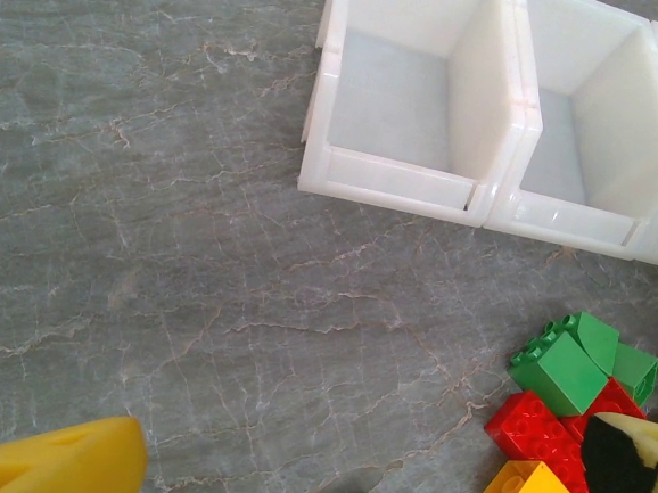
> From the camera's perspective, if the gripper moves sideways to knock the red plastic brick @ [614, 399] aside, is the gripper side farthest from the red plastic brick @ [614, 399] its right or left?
left
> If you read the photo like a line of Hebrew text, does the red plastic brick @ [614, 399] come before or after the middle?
before
